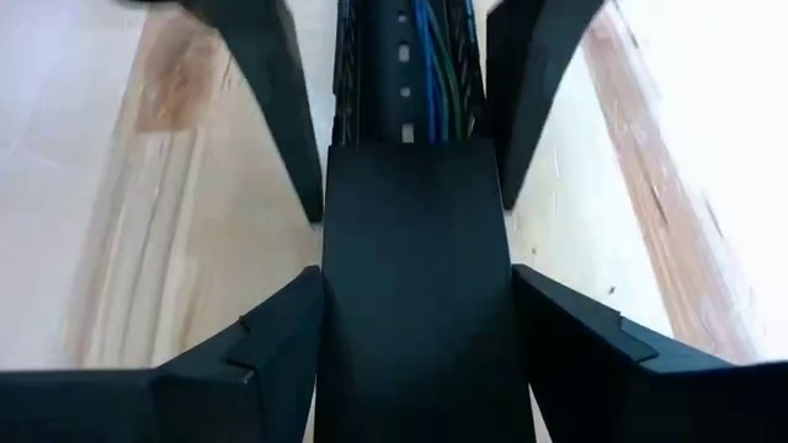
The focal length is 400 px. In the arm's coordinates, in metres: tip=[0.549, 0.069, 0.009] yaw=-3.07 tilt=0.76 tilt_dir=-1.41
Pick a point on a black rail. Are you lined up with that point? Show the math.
Black rail: at (413, 271)
Spot straight below the gripper: (433, 287)
Gap right in the picture: about -0.005 m
Gap up in the picture: about 0.000 m
Picture right, in the arm's axes = (cos(yaw), sin(yaw)) = (cos(-3.07), sin(-3.07)) = (-0.997, -0.072)
Picture up, in the arm's axes = (-sin(yaw), cos(yaw)) = (0.072, -0.997)
Move = gap right * picture right + gap up * picture up = -0.005 * (-0.997, -0.072) + 0.000 * (0.072, -0.997) = (0.005, 0.000) m
Goal = tip + move = (0.549, 0.069) + (0.005, 0.000) = (0.554, 0.069) m
Length of the move = sqrt(0.005^2 + 0.000^2) = 0.005 m
Lined up (within 0.02 m)? 0.005 < 0.02, so yes
